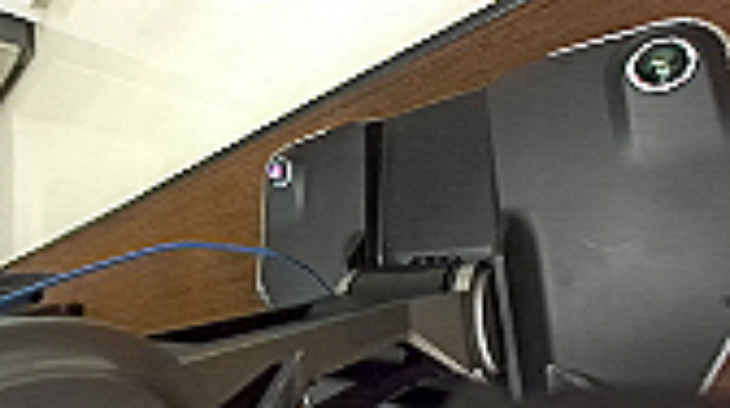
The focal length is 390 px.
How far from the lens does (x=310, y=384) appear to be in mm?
230

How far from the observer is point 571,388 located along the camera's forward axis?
0.378 feet

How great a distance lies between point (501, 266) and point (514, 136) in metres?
0.160

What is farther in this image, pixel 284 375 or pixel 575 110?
pixel 575 110

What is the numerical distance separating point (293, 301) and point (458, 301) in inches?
13.19

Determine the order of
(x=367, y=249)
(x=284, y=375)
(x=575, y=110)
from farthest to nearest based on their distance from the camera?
(x=367, y=249), (x=575, y=110), (x=284, y=375)

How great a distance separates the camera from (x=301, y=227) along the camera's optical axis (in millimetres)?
650

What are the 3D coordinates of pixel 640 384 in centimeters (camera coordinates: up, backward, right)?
(-17.0, -36.9, 26.0)

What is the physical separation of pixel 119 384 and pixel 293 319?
0.203 m

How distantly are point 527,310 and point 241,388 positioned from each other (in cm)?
33.0

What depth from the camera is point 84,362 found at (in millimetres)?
111

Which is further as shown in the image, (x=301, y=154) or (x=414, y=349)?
(x=301, y=154)

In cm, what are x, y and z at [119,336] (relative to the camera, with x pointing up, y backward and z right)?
(-4.3, -12.6, -7.8)

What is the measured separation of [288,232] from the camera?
66.7 cm

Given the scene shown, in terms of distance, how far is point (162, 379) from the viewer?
0.429 ft

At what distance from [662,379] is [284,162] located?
0.574 meters

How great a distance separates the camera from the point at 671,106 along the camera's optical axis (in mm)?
387

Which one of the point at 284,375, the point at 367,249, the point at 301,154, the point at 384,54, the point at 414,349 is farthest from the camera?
the point at 384,54

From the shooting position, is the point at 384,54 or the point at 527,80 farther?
the point at 384,54

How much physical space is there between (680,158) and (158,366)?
1.512ft

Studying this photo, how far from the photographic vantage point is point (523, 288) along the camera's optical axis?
424mm

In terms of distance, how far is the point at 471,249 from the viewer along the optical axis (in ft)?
1.631

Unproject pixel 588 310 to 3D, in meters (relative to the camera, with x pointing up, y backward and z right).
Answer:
(-0.108, -0.397, 0.227)
